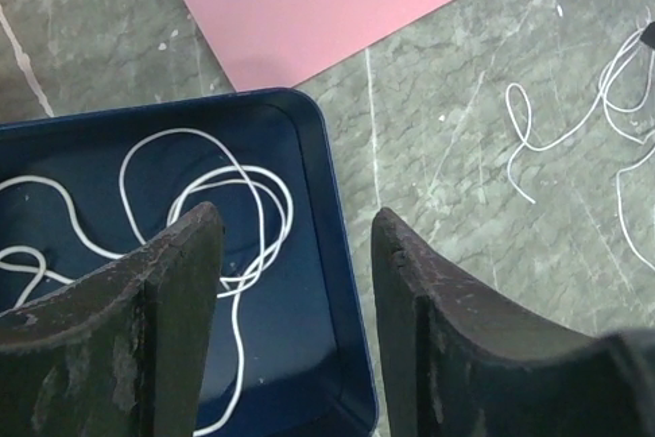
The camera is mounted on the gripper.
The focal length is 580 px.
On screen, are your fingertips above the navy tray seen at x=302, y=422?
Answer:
Yes.
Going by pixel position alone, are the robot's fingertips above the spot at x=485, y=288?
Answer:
Yes.
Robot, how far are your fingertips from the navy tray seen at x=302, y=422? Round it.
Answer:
Roughly 22 cm.
